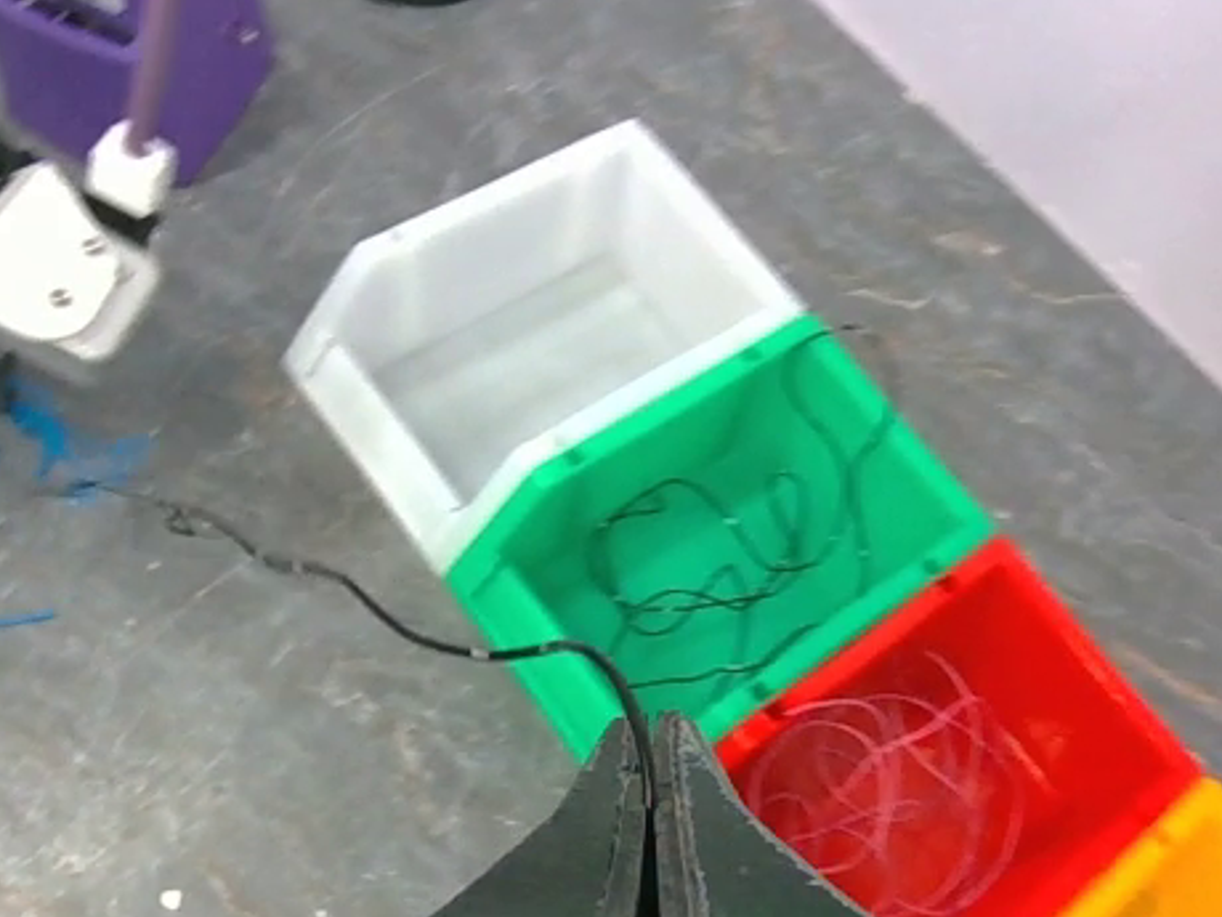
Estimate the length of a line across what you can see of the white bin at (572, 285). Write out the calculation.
Actual size: about 18.7 cm
Opposite edges: (346, 448), (703, 189)
Size in the image = sqrt((703 - 346)^2 + (448 - 189)^2) = 441 px
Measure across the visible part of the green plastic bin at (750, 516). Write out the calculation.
Actual size: about 12.0 cm
Opposite edges: (621, 420), (807, 672)
Size in the image = sqrt((807 - 621)^2 + (672 - 420)^2) = 313 px
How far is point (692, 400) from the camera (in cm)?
45.2
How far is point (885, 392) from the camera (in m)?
0.57
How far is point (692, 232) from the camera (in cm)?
49.6
